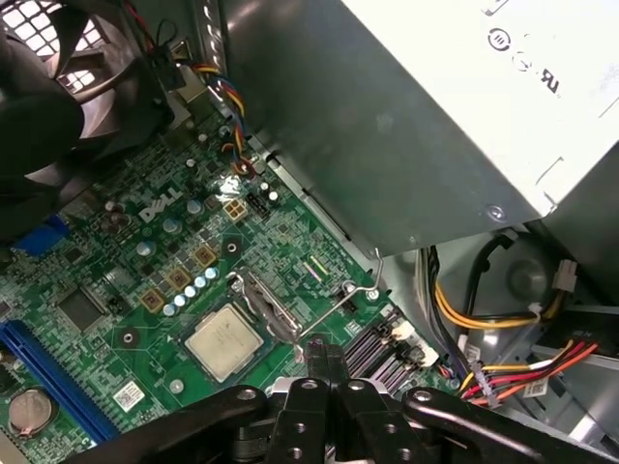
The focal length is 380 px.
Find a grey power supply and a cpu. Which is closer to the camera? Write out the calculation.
Grey power supply: pixel (406, 127), depth ≈ 11.4 cm
Cpu: pixel (224, 340), depth ≈ 21.2 cm
Comparison: 11.4 < 21.2
Closer: grey power supply
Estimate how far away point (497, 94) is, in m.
0.098
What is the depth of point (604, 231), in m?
0.209
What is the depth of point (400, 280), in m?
0.246
